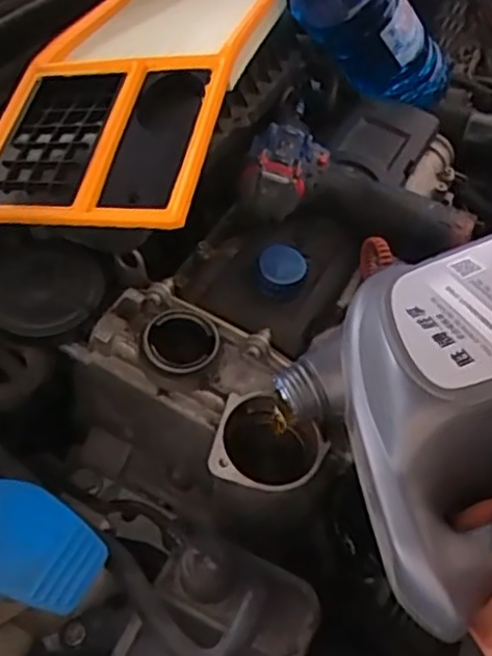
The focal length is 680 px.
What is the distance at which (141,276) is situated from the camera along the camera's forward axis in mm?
551

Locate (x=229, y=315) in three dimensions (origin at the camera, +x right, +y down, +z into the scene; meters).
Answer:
(-0.013, -0.011, 0.543)

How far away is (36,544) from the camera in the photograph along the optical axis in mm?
392

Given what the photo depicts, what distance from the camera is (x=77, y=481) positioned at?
0.563 meters

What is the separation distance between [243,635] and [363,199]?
14.13 inches

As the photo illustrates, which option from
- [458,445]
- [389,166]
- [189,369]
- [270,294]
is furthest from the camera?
[389,166]

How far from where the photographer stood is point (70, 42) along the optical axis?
24.09 inches

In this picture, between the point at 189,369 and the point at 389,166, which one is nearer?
the point at 189,369

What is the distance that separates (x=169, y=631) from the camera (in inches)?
15.46

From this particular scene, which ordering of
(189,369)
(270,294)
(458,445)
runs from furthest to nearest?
(270,294), (189,369), (458,445)

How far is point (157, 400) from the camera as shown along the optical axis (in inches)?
20.03

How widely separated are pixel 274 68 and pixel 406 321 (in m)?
0.393

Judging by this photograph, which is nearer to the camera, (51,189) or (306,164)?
(51,189)

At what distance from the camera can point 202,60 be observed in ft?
1.710

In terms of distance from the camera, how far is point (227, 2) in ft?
2.230

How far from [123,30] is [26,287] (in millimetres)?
283

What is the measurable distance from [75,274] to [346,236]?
0.762 ft

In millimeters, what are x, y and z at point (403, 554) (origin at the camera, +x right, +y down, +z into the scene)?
(79, 113, 360)

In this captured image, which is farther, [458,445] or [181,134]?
[181,134]

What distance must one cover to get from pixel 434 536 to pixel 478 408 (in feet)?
0.231

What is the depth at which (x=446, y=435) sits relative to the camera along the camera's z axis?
1.219ft

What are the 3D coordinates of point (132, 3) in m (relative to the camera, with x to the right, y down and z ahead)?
(-0.118, -0.338, 0.679)

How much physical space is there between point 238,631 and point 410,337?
18.7 centimetres
